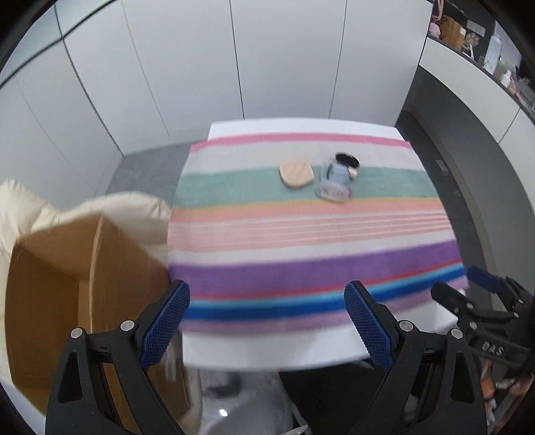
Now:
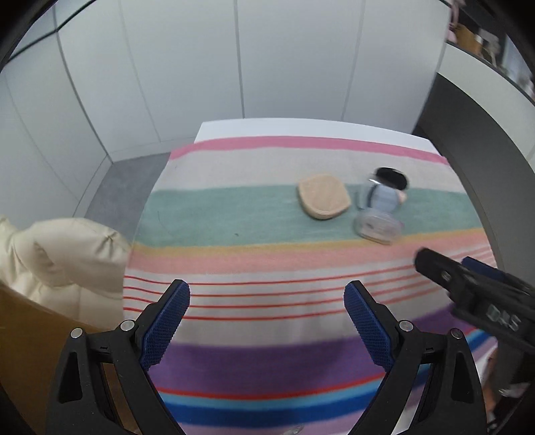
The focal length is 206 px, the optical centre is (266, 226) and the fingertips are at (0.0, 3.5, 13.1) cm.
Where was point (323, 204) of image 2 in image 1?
[294, 178]
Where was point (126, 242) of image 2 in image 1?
[168, 206]
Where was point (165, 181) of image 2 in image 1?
[189, 168]
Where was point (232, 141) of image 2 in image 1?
[235, 138]
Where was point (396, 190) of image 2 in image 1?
[348, 168]
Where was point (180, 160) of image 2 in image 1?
[198, 152]
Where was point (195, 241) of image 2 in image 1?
[214, 202]
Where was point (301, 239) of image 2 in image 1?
[280, 199]
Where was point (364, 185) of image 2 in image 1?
[325, 165]
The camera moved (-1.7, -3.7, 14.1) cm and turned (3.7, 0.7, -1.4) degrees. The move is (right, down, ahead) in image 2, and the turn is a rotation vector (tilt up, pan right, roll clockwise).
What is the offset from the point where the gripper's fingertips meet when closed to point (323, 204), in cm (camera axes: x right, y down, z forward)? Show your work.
Match in image 1: (294, 178)
Lens distortion: small
With the camera's turn undone = (294, 178) rotated by (-3.7, -0.7, 1.4) degrees = (292, 193)
Shift in x = 292 - 323 = -31 px
Pixels from centre = 292 - 266 = 26 px
Depth = (focal length * move right - pixels from centre * move ahead) / shift = (206 * (-1.7) - 26 * 14.1) / (-31) = (-350.2 - 366.6) / (-31) = -716.8 / (-31) = 23.1 cm
Right of the camera = (x - centre x) * depth / focal length = (323 - 266) * 23.1 / 206 = 6.4 cm
Down from the camera = (y - centre y) * depth / focal length = (204 - 226) * 23.1 / 206 = -2.5 cm
From the fingertips = (right, down, depth) - fingertips = (6.4, -2.5, 23.1) - (0.0, 3.5, 13.1) = (6.4, -6.0, 10.0) cm
Between the fingers? no
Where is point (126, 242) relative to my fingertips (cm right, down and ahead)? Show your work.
Match in image 1: (168, 206)
Lens distortion: too large to triangulate
Depth by eye: about 20.1 cm
Right of the camera: about -16.4 cm
Down from the camera: about 1.9 cm
From the fingertips = (right, down, depth) - fingertips = (-16.4, 1.9, 20.1) - (0.0, 3.5, 13.1) = (-16.4, -1.6, 7.0) cm
Between the fingers? no
